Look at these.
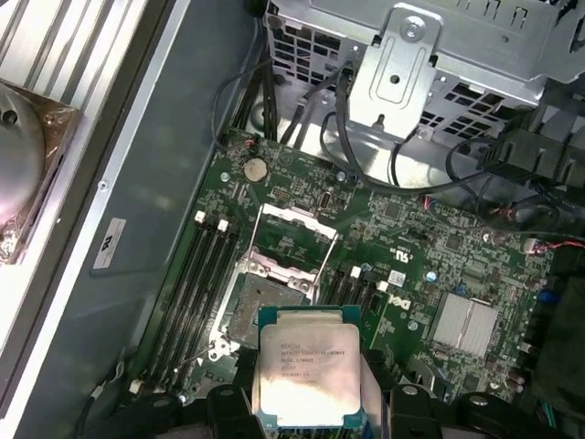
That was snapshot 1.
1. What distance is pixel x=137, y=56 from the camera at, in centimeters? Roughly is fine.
~17 cm.
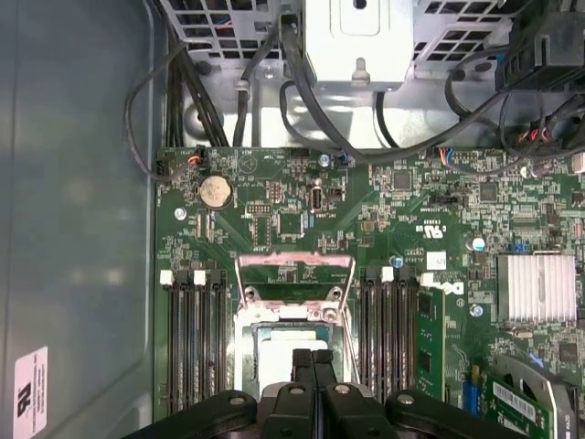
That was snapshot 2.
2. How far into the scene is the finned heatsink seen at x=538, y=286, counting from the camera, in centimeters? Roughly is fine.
~23 cm.
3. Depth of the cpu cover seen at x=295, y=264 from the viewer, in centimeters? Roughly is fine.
~23 cm.
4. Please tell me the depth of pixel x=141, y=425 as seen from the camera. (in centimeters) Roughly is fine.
~23 cm.
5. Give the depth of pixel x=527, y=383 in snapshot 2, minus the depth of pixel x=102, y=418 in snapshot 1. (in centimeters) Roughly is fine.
-10 cm.
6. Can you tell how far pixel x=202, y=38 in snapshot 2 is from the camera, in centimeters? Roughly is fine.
~22 cm.
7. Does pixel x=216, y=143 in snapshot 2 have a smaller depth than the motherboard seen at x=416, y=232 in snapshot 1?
Yes.
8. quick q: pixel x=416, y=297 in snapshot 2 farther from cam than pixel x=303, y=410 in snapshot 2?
Yes.
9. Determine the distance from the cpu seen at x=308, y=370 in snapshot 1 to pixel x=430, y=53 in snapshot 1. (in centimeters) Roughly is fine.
~21 cm.
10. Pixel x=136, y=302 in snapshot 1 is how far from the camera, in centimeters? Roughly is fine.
~28 cm.
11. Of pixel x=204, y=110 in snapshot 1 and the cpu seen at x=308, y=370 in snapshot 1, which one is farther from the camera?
Pixel x=204, y=110 in snapshot 1.
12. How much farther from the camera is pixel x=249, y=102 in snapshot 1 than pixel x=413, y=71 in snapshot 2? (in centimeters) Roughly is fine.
8 cm.
